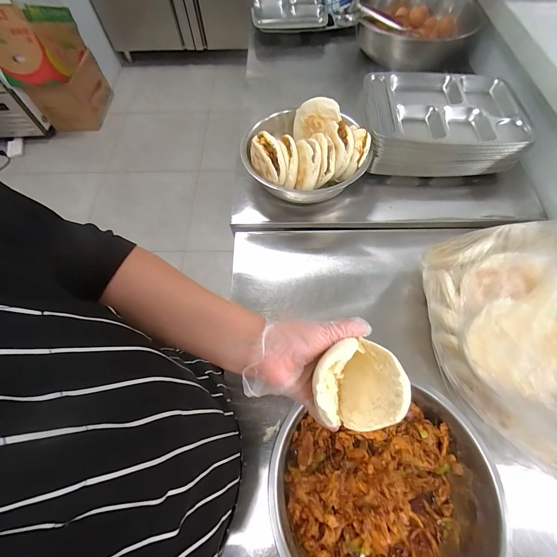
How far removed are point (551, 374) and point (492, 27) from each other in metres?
0.921

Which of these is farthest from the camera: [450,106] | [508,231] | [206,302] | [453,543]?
[450,106]

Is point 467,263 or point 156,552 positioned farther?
point 467,263

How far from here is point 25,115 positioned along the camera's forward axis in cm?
184.1

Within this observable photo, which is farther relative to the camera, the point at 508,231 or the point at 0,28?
the point at 0,28

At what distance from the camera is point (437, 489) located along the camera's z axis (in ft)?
1.322

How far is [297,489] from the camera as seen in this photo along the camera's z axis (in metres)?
0.383

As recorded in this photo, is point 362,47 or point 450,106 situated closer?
point 450,106

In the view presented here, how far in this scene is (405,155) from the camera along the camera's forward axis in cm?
61.5

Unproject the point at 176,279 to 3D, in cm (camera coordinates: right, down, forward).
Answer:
(-11.0, 0.1, 30.4)

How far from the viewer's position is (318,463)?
38.7cm

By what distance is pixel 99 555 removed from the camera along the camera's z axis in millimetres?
149

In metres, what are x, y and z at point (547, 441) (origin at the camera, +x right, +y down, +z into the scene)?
(0.358, 0.217, 0.377)

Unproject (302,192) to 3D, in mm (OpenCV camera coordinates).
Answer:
(49, -173, 571)

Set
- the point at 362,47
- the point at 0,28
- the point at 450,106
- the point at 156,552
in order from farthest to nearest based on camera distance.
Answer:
the point at 0,28 > the point at 362,47 > the point at 450,106 > the point at 156,552

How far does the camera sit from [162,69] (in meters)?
2.288

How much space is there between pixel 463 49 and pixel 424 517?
110.1 centimetres

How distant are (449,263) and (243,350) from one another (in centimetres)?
38.9

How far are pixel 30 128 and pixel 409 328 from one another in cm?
261.3

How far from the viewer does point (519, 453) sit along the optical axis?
412 mm

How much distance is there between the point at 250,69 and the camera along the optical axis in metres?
1.120

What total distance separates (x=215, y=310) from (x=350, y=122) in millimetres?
557

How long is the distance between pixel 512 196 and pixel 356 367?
2.207ft
